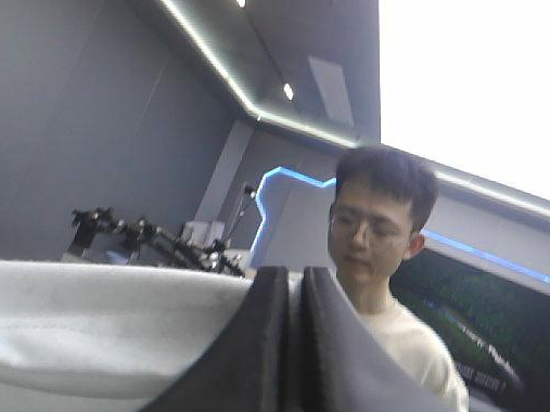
Say how far the spot at pixel x=545, y=381 is from the spot at pixel x=512, y=252. Use m.
Answer: 1.12 m
Report the depth value at the spot at pixel x=309, y=398. Use m.
Answer: 0.09 m
I want to know how far the spot at pixel x=309, y=398 is from the spot at pixel x=544, y=388. Use m.
Answer: 5.37 m
Which is nearer to the camera, would you say: the spot at pixel x=395, y=174 or the spot at pixel x=544, y=388?
Answer: the spot at pixel x=395, y=174
At what distance from the camera does the spot at pixel x=545, y=381 appear (m)?
Answer: 4.72 m
The spot at pixel x=529, y=291 is how far from the camera (m)?
Answer: 4.94 m
Estimate the camera's range to the spot at pixel x=252, y=327. Use m.
Answer: 0.09 m
What distance separates the spot at pixel x=252, y=327 from the spot at pixel x=529, y=291 (m)?
Answer: 5.43 m
